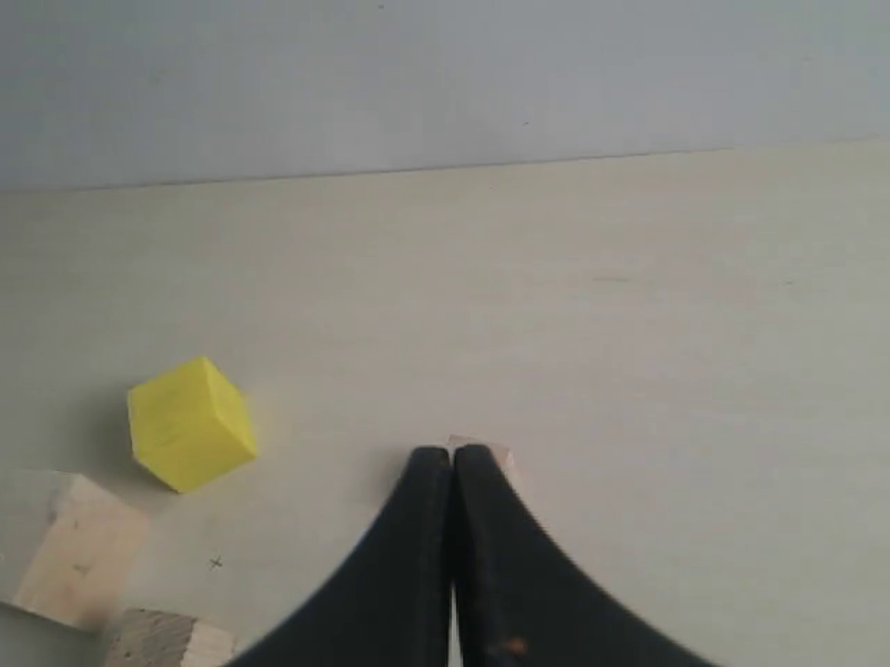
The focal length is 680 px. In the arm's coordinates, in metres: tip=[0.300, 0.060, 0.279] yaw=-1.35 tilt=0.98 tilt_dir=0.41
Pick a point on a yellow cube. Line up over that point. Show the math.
Yellow cube: at (189, 423)
Spot straight below the gripper: below the image
Error right in the image ≈ -0.235 m
Error up in the image ≈ 0.151 m
Image right, in the arm's axes = (cos(yaw), sin(yaw)) = (cos(-1.35), sin(-1.35)) = (0.219, -0.976)
Image up, in the arm's axes = (-sin(yaw), cos(yaw)) = (0.976, 0.219)
Move = error right × image right + error up × image up = -0.235 × (0.219, -0.976) + 0.151 × (0.976, 0.219) = (0.096, 0.262) m
New position = tip + move = (0.300, 0.060) + (0.096, 0.262) = (0.396, 0.322) m
Length of the move = √(0.096² + 0.262²) = 0.279 m
Lined up already (within 0.02 m)? 0.279 ≥ 0.02, so no
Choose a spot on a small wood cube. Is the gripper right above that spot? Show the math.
Small wood cube: at (73, 541)
Spot straight below the gripper: below the image
Error right in the image ≈ -0.294 m
Error up in the image ≈ 0.078 m
Image right, in the arm's axes = (cos(yaw), sin(yaw)) = (cos(-1.35), sin(-1.35)) = (0.219, -0.976)
Image up, in the arm's axes = (-sin(yaw), cos(yaw)) = (0.976, 0.219)
Move = error right × image right + error up × image up = -0.294 × (0.219, -0.976) + 0.078 × (0.976, 0.219) = (0.012, 0.304) m
New position = tip + move = (0.300, 0.060) + (0.012, 0.304) = (0.312, 0.364) m
Length of the move = √(0.012² + 0.304²) = 0.304 m
Lined up (within 0.02 m)? 0.304 ≥ 0.02, so no
